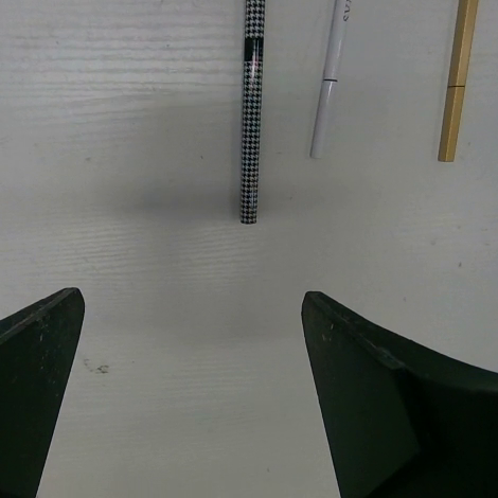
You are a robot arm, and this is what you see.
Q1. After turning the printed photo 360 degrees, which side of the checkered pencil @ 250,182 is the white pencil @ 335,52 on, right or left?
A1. Right

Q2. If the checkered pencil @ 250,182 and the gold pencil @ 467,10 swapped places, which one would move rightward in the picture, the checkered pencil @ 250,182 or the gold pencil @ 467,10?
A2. The checkered pencil

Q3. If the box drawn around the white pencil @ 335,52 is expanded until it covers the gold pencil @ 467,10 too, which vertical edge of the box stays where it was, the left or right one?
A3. Left

